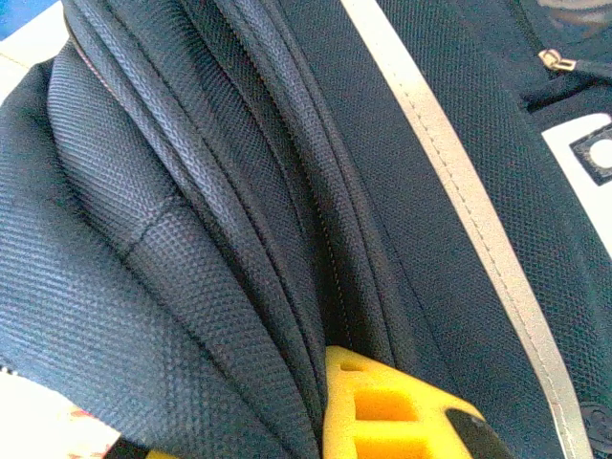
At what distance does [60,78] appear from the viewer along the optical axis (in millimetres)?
77

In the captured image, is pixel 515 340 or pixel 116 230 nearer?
pixel 116 230

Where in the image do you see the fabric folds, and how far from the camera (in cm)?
(191, 239), 6.4 cm

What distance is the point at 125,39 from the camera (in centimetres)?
7.2

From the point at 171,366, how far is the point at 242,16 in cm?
7.4

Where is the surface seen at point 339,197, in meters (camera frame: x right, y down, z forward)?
(0.008, -0.008, 0.089)

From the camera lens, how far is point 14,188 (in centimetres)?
6.2

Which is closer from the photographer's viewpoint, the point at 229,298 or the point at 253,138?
the point at 229,298

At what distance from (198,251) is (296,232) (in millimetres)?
27

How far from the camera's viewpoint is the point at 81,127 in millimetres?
71

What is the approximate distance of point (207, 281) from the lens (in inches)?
2.43

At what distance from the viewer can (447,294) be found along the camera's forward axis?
11.4cm

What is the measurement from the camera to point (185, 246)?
0.06 metres

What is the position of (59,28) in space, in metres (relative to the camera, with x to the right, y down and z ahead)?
(-0.398, -0.328, 0.606)

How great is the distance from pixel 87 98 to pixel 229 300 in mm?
50

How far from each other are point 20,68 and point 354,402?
2.940ft

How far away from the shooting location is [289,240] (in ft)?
0.27

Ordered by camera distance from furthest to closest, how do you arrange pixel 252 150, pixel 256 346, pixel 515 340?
pixel 515 340 > pixel 252 150 > pixel 256 346
